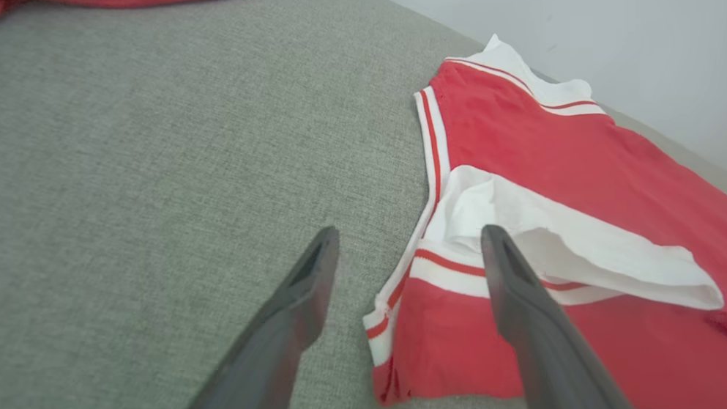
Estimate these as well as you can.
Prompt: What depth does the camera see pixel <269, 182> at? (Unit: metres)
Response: 0.162 metres.

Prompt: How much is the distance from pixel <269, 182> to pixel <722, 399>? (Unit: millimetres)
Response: 254 millimetres.

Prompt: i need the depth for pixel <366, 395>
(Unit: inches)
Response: 4.8 inches.

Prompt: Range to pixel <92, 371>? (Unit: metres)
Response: 0.109 metres.

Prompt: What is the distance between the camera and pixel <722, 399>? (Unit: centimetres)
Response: 14.9 centimetres.

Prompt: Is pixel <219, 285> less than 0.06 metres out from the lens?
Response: No.

